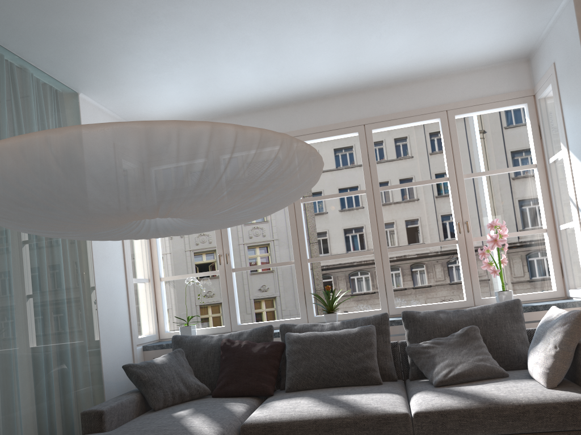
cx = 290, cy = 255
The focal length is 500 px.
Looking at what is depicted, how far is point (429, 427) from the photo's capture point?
2.64m

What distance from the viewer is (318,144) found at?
201 feet

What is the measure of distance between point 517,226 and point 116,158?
5366cm

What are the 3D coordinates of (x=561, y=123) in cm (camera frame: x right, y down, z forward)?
(194, -94, 358)

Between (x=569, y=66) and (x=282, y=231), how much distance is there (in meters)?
58.4

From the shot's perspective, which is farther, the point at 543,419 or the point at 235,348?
the point at 235,348

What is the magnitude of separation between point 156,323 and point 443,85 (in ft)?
10.7

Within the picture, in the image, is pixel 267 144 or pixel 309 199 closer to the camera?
pixel 267 144

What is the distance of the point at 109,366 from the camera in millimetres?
3718

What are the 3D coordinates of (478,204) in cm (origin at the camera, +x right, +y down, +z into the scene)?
(2020, -548, 5389)

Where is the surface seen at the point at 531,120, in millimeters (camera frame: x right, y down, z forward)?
(1958, -1090, 4069)

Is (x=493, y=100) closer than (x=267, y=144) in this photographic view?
No

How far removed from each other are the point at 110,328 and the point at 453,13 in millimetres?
3271

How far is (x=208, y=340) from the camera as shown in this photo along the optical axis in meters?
3.85

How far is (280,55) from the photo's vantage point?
3.56 metres

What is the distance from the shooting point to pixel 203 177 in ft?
5.29

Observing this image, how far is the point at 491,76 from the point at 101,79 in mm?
3081

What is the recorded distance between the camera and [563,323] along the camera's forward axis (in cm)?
277

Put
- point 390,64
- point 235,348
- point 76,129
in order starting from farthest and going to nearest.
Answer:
point 390,64
point 235,348
point 76,129

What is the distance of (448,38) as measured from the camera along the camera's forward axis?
360 centimetres

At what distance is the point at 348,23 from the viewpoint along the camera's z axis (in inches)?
127

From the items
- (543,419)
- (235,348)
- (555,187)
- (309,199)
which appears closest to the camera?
(543,419)

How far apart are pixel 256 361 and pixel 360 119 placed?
2.24 metres
